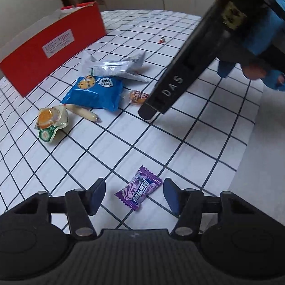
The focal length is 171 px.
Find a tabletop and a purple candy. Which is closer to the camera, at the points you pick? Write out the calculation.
Tabletop: at (23, 162), depth ≈ 22.7 cm
Purple candy: at (138, 188), depth ≈ 16.8 cm
Depths: 16.8 < 22.7
Closer to the camera: purple candy
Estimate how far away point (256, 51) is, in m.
0.091
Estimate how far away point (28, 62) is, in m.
0.285
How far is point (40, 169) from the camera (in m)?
0.214
